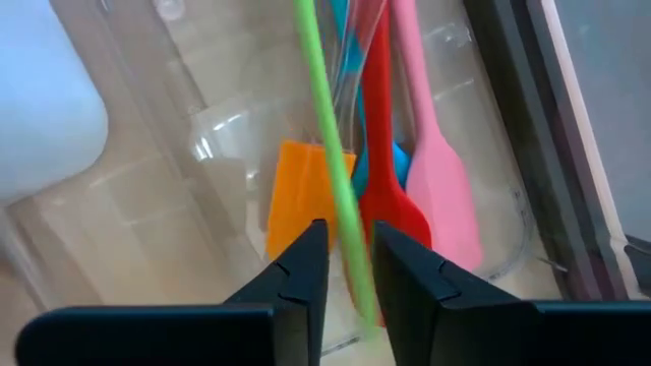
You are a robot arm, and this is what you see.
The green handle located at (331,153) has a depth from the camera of 5.4 inches.
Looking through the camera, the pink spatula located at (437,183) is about 5.9 inches away.
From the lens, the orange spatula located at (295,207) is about 5.6 inches away.
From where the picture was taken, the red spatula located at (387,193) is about 5.5 inches away.
